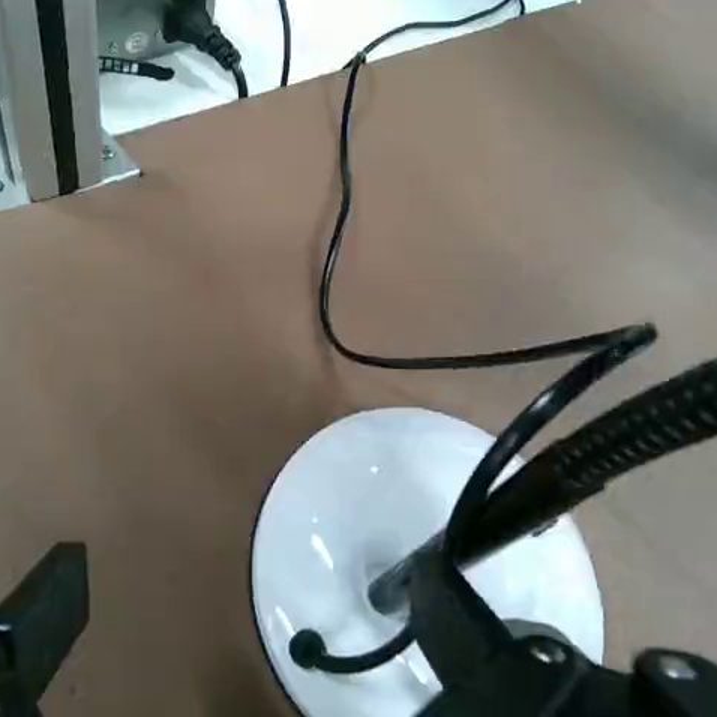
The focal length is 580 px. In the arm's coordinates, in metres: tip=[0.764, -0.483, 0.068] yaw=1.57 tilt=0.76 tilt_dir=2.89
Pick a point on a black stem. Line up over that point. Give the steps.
Black stem: at (510, 494)
Spot straight below the gripper: (226, 605)
Offset right in the picture ≈ 0.044 m
Offset up in the picture ≈ -0.001 m
Picture right, in the arm's axes = (cos(yaw), sin(yaw)) = (cos(1.57), sin(1.57)) = (0.001, 1.000)
Picture up, in the arm's axes = (-sin(yaw), cos(yaw)) = (-1.000, 0.001)
Move = offset right * picture right + offset up * picture up = 0.044 * (0.001, 1.000) + (-0.001) * (-1.000, 0.001) = (0.001, 0.044) m
New position = tip + move = (0.764, -0.483) + (0.001, 0.044) = (0.765, -0.439) m
Distance to move = sqrt(0.001^2 + 0.044^2) = 0.044 m
Lined up already (within 0.02 m)? 0.044 >= 0.02, so no
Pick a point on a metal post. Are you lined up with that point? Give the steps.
Metal post: at (47, 102)
Spot straight below the gripper: (226, 605)
Offset right in the picture ≈ -0.096 m
Offset up in the picture ≈ 0.182 m
Picture right, in the arm's axes = (cos(yaw), sin(yaw)) = (cos(1.57), sin(1.57)) = (0.001, 1.000)
Picture up, in the arm's axes = (-sin(yaw), cos(yaw)) = (-1.000, 0.001)
Move = offset right * picture right + offset up * picture up = -0.096 * (0.001, 1.000) + 0.182 * (-1.000, 0.001) = (-0.182, -0.096) m
New position = tip + move = (0.764, -0.483) + (-0.182, -0.096) = (0.582, -0.579) m
Distance to move = sqrt((-0.182)^2 + (-0.096)^2) = 0.206 m
Lined up (within 0.02 m)? 0.206 >= 0.02, so no
